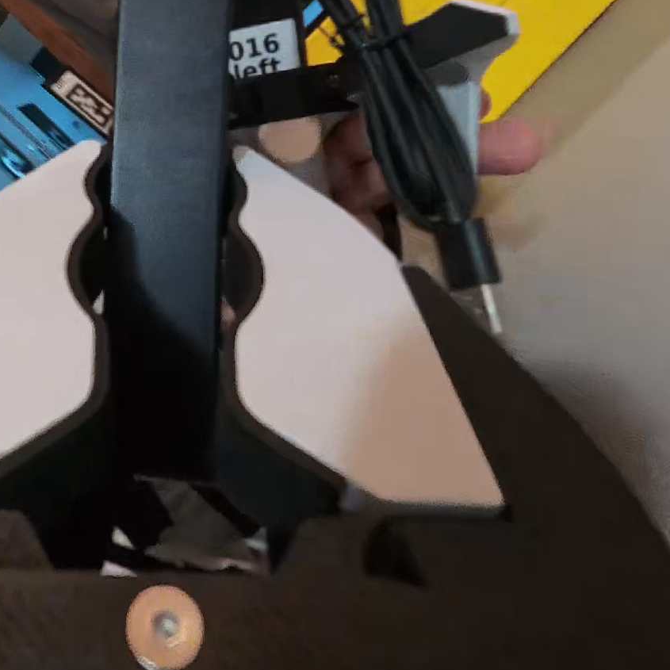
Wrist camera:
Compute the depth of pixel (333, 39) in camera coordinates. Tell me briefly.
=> Approximately 543 mm.
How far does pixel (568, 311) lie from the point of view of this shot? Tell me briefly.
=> The camera is 258 mm from pixel (568, 311).
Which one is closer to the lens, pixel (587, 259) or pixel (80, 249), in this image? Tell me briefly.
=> pixel (80, 249)
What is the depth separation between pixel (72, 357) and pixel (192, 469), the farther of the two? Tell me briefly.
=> Roughly 39 mm farther from the camera.
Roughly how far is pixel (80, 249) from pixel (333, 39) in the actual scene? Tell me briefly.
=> Close to 519 mm.
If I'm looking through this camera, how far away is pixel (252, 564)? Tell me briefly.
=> Estimated at 392 mm.
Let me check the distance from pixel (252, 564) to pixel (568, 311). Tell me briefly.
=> ~230 mm
